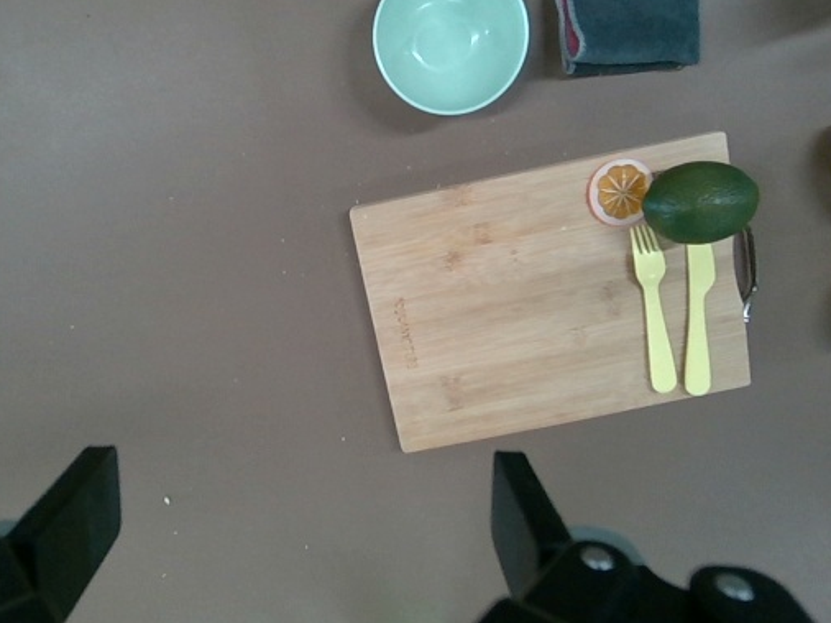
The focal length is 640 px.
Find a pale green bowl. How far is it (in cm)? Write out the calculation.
Location: (450, 33)
Edge pixels: (373, 34), (527, 34)
Span in pixels = 527 - 373 = 154 px
Actual span: about 12.0 cm
Distance = focal length * actual span / span in pixels = 640 * 12.0 / 154 = 49.9 cm
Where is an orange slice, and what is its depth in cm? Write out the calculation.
Location: (618, 186)
Edge pixels: (609, 222), (626, 159)
Span in pixels = sqrt((626 - 609)^2 + (222 - 159)^2) = 65 px
Actual span: about 5.6 cm
Distance = focal length * actual span / span in pixels = 640 * 5.6 / 65 = 55.1 cm
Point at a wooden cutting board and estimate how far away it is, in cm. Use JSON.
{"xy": [505, 296], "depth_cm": 56.8}
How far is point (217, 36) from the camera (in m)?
0.544
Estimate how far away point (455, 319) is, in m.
0.573
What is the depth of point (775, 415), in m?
0.599
